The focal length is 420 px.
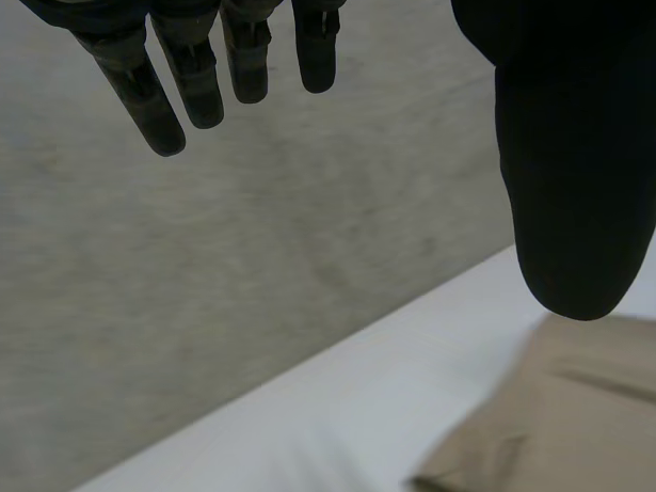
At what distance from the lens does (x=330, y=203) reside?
66.2cm

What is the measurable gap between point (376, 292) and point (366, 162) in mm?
213

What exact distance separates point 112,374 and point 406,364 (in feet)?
1.294

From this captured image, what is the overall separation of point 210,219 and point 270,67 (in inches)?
9.68

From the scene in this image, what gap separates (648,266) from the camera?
1.540 feet

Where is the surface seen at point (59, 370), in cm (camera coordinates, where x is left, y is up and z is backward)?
(35.3, -16.4, -54.6)

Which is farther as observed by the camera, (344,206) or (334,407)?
(344,206)

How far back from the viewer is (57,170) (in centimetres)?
54.3

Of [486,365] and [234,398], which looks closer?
[486,365]

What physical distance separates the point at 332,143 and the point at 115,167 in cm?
31.4

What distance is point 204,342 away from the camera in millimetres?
604

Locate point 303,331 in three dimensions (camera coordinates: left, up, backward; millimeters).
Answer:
(38, -132, -650)

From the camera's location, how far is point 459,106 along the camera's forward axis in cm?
73.4

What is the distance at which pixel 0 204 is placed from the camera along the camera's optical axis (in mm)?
524

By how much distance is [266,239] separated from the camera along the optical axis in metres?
0.630

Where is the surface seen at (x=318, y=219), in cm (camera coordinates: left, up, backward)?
(1.5, 4.2, -65.6)

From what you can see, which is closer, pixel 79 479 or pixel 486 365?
pixel 486 365

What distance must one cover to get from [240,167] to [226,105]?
0.092m

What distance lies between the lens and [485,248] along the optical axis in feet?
2.476

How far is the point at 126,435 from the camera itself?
0.572 m

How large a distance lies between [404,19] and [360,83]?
14.4 cm
